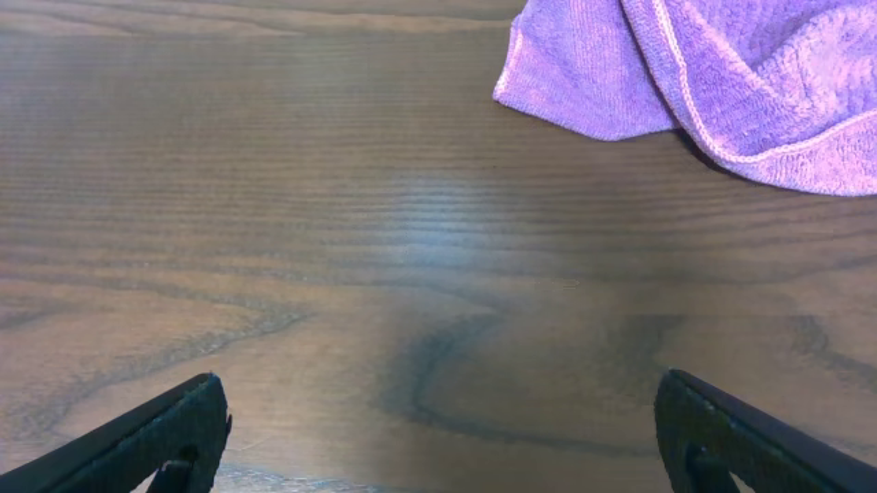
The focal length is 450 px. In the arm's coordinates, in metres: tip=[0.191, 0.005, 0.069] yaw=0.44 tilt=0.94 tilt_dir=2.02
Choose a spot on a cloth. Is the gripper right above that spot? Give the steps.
Cloth: at (744, 70)
Going straight down, the gripper lands at: (437, 443)
Offset right in the image: about 0.136 m
Offset up in the image: about 0.147 m
Image right, in the arm's axes = (cos(yaw), sin(yaw)) = (cos(0.44), sin(0.44)) = (0.905, 0.426)
Image up, in the arm's axes = (-sin(yaw), cos(yaw)) = (-0.426, 0.905)
Move = offset right * image right + offset up * image up = 0.136 * (0.905, 0.426) + 0.147 * (-0.426, 0.905) = (0.060, 0.191) m
Goal = tip + move = (0.191, 0.005) + (0.060, 0.191) = (0.251, 0.196) m
Distance to move = sqrt(0.060^2 + 0.191^2) = 0.200 m
Lined up (within 0.02 m)? 0.200 >= 0.02, so no
